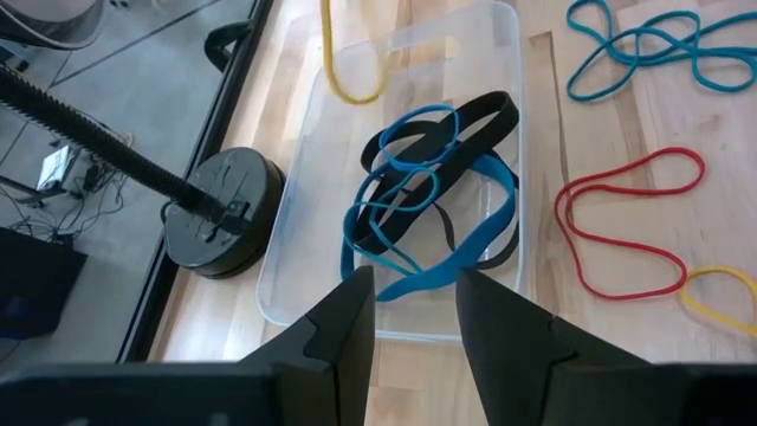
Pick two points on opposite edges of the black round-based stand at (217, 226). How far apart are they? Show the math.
Actual size ~ 11.5 cm
Edge pixels: (189, 269), (265, 158)
Size in the image = sqrt((265 - 189)**2 + (269 - 158)**2) = 135 px
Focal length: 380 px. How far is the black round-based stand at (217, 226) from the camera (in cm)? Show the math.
Distance from the camera = focal length * actual size / size in the image = 380 * 11.5 / 135 = 32.4 cm
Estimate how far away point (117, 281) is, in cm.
198.2
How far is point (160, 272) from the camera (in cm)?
36.8
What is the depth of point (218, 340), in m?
0.318
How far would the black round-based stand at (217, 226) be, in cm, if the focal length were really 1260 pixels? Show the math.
Distance from the camera = focal length * actual size / size in the image = 1260 * 11.5 / 135 = 107.3 cm
